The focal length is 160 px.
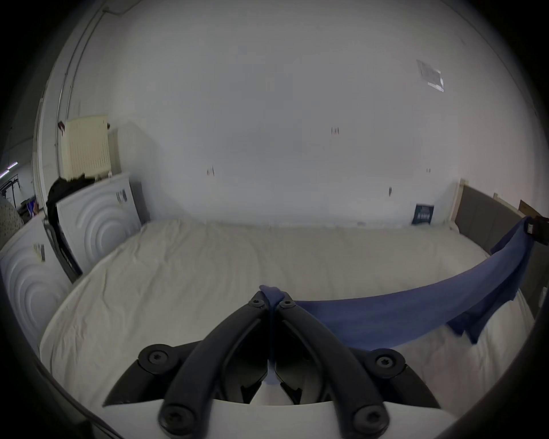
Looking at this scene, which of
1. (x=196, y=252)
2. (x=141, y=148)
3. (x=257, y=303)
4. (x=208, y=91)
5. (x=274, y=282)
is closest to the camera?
(x=257, y=303)

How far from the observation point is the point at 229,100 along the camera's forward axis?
64.3 centimetres

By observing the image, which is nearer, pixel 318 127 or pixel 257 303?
pixel 257 303

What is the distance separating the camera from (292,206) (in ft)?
2.761

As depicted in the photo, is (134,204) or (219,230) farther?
(134,204)

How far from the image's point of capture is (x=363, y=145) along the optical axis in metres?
0.660

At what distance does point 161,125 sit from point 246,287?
3.344 ft

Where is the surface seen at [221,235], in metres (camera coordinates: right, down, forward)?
(-0.233, 0.067, 0.686)

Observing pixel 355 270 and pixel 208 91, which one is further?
pixel 208 91

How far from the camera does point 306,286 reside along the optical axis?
1.368 feet

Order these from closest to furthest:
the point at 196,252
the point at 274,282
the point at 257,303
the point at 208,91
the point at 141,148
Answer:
the point at 257,303 → the point at 274,282 → the point at 196,252 → the point at 208,91 → the point at 141,148

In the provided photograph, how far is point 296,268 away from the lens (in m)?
0.488

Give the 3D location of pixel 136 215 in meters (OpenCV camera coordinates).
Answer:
(-0.951, -0.033, 0.861)

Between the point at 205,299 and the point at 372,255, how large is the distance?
22.50 inches

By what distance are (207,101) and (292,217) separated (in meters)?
0.775

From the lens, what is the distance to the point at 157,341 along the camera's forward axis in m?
0.236

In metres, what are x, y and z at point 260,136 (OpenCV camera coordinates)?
(-0.069, -0.400, 0.712)

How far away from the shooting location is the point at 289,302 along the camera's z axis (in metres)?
0.093

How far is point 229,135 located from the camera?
722 millimetres

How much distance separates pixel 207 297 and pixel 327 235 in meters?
0.520

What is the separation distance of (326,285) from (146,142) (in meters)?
1.257

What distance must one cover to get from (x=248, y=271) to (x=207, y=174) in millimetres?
610

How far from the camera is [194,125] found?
71.2cm
